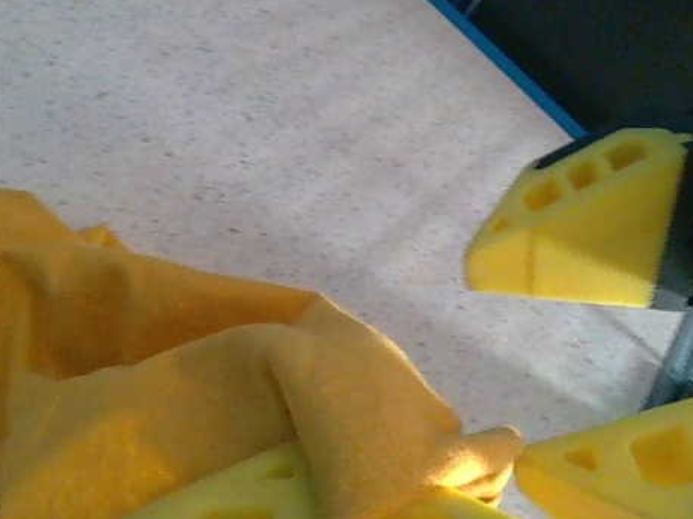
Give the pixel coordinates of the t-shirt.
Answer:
(136, 399)

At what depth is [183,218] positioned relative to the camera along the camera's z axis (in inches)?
14.16

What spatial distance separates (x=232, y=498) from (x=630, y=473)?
0.244 ft

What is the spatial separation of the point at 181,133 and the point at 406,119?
0.668 feet

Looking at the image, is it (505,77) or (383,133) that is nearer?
(383,133)

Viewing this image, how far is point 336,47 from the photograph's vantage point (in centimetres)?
52.1

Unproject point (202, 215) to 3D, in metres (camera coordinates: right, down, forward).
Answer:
(-0.091, -0.028, 0.367)

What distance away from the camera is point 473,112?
1.841ft

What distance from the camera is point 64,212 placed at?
326 millimetres

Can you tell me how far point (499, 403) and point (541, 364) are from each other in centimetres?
5.6

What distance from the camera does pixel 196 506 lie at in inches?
2.73

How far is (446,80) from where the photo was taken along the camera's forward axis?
571 mm

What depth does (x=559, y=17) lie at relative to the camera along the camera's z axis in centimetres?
61.3

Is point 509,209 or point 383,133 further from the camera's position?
point 383,133

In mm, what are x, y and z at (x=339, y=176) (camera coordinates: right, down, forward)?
(-5, -62, 439)

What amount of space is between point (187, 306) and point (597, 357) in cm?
37.3

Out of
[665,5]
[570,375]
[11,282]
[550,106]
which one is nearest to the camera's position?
[11,282]

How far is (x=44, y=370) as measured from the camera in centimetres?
20.1
